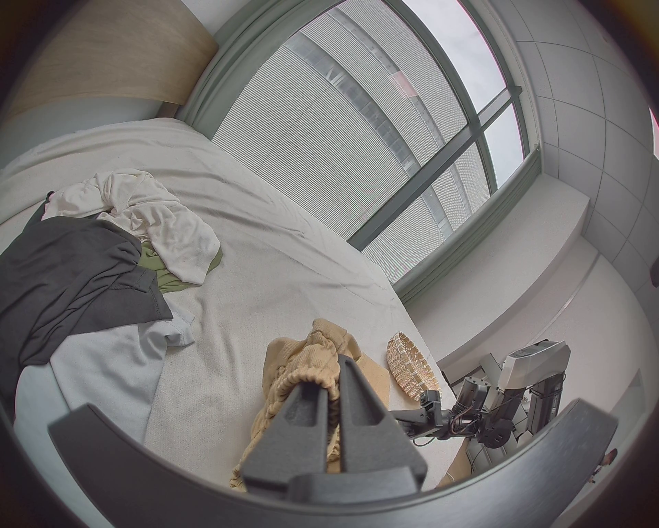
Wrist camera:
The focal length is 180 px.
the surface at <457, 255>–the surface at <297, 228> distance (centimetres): 176
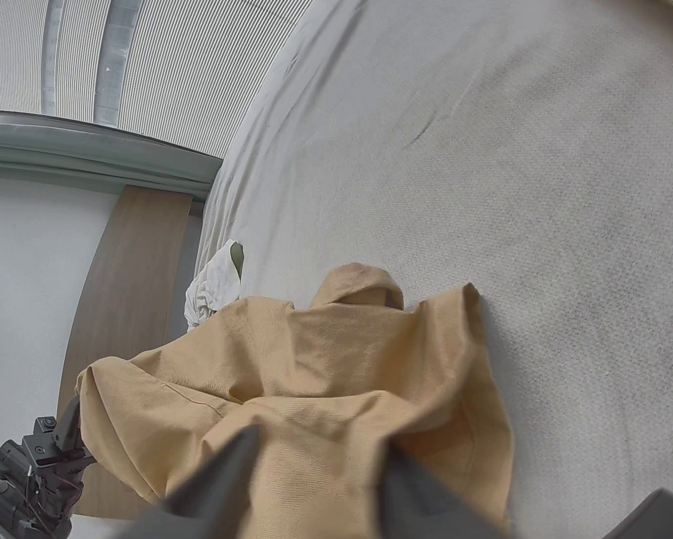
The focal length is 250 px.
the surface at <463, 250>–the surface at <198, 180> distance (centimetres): 140
